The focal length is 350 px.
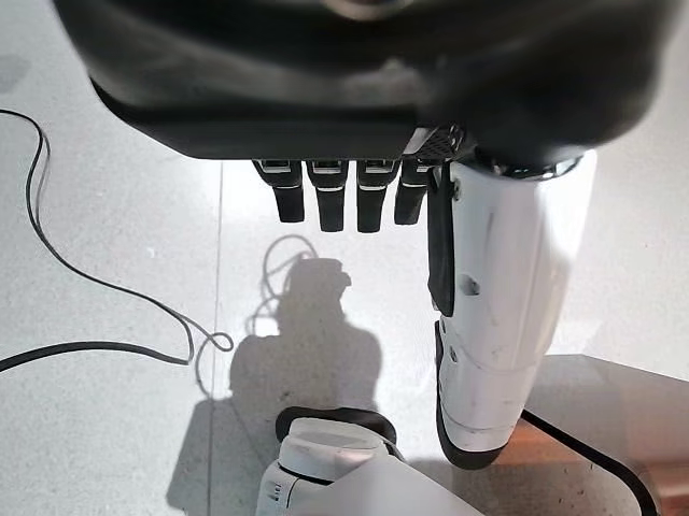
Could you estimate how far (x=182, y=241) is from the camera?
58.0 centimetres

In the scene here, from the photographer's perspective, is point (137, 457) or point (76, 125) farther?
point (76, 125)

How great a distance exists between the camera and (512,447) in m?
0.551

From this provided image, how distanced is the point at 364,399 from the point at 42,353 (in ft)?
1.595

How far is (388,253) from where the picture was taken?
24.28 inches

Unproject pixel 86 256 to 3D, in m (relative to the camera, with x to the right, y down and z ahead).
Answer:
(-0.429, 0.004, 0.557)

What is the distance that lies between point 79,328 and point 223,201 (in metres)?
0.289

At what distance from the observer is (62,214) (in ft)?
1.869

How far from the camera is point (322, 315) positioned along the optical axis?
575 millimetres

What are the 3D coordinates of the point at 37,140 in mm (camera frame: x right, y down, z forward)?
(-549, -197, 597)

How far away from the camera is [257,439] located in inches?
20.35

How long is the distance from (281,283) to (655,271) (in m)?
0.703

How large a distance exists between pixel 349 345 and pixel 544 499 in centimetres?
37.8

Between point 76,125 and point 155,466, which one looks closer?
point 155,466

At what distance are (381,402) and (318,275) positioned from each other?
227mm

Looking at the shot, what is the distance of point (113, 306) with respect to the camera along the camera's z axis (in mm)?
541

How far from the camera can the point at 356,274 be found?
600 millimetres

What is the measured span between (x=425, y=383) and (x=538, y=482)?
22.6 centimetres

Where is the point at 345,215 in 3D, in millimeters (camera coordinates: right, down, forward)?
(-18, -69, 628)

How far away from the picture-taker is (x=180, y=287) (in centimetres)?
56.0
